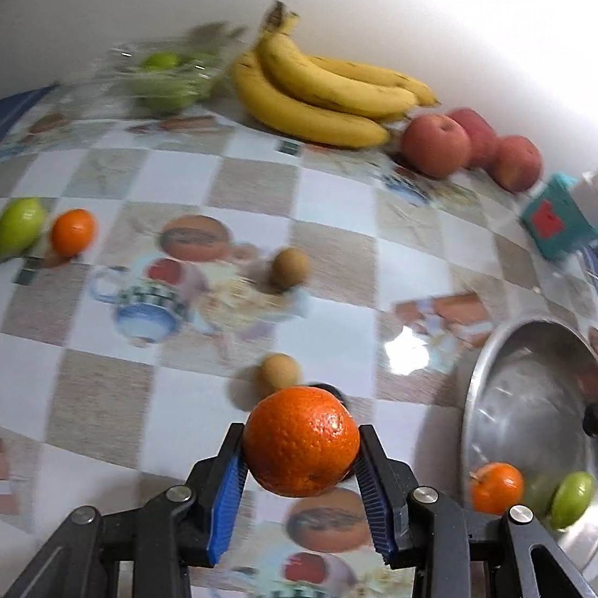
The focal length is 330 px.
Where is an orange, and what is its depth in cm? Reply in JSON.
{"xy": [299, 438], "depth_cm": 9.4}
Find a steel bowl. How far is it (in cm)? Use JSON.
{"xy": [537, 375], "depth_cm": 23.3}
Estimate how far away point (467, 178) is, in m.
0.31
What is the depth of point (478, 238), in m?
0.27
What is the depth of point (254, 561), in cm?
15.1
